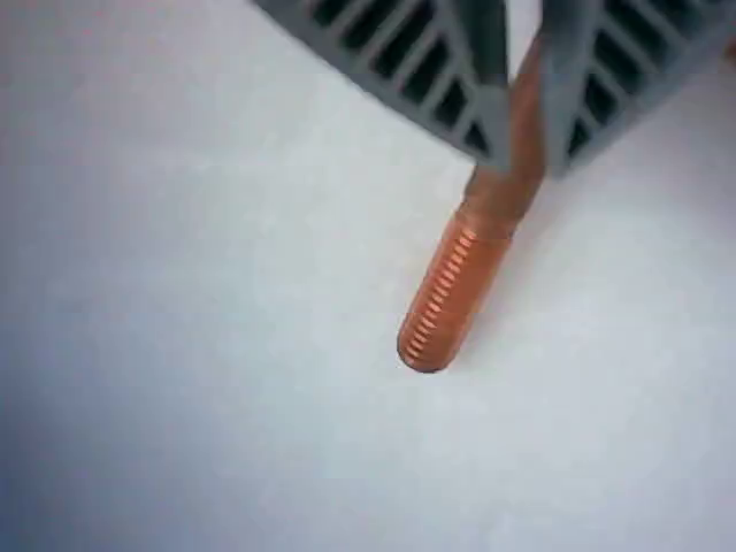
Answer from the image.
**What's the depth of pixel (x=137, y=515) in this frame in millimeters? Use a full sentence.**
Looking through the camera, pixel (x=137, y=515) is about 141 millimeters away.

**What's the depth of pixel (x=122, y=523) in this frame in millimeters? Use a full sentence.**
Looking through the camera, pixel (x=122, y=523) is about 140 millimeters away.

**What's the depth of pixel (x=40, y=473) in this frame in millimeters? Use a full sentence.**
Looking through the camera, pixel (x=40, y=473) is about 140 millimeters away.

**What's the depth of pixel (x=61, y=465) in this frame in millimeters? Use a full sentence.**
Looking through the camera, pixel (x=61, y=465) is about 141 millimeters away.

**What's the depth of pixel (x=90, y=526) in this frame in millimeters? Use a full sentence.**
Looking through the camera, pixel (x=90, y=526) is about 138 millimeters away.

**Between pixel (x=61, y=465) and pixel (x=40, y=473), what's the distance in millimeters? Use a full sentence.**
Measured point to point, pixel (x=61, y=465) and pixel (x=40, y=473) are 5 millimeters apart.

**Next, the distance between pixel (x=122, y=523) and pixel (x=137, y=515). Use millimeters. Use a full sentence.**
The vector from pixel (x=122, y=523) to pixel (x=137, y=515) has a length of 4 millimeters.

